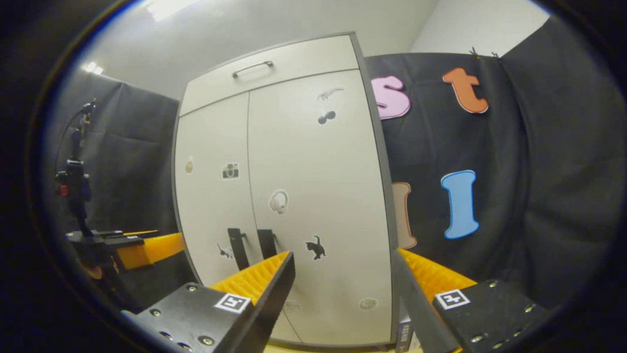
Q: Check whether the distance from the camera to the cabinet seen at <316, 193> exceeds 50 centimetres. Reply YES or NO.
A: NO
Q: Compared to the point at <228, 266>, how much farther from the lens is the point at <465, 84> (centimeters)? No need to be exact. Write numbers in words.
A: sixteen centimetres
Q: Can you measure the point at <400, 32> to the cabinet seen at <316, 193> (centimeters)? No need to be exact. Write numbers in words.
A: two hundred thirteen centimetres
Q: Out of the point at <387, 178> and the point at <386, 99>, which is closer in?
A: the point at <387, 178>
